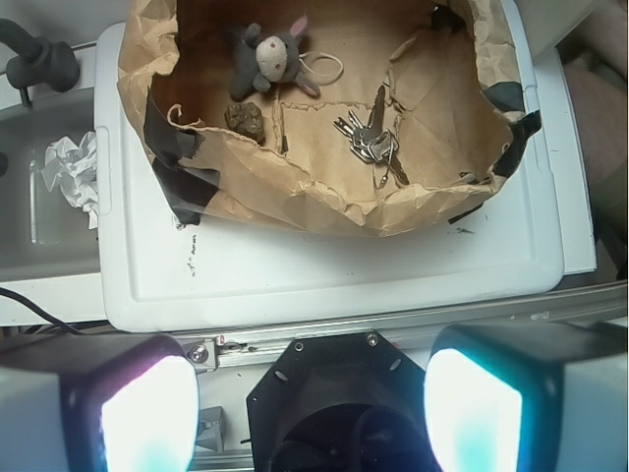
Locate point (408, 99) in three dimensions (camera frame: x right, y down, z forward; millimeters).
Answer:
(99, -127, 287)

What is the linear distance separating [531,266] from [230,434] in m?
0.302

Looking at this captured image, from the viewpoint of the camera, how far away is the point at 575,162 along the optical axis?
281mm

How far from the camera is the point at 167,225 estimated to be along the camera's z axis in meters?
0.288

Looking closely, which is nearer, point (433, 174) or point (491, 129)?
point (491, 129)

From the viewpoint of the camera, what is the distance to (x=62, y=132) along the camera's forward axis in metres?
0.318

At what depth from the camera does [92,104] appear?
314mm

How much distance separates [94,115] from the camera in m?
0.296

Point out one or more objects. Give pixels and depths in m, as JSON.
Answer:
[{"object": "keys", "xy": [371, 138], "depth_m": 0.286}]

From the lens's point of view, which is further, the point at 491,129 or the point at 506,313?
the point at 506,313

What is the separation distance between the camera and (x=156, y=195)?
0.950 ft

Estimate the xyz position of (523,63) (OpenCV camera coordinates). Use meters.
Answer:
(0.207, -0.164, 0.278)

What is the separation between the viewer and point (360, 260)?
0.918 ft

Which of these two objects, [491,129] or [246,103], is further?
[246,103]

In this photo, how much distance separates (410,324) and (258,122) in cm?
21.4

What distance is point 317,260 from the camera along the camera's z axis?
0.921 feet

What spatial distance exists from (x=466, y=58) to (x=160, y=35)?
244 millimetres

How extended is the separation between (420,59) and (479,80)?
0.123 metres
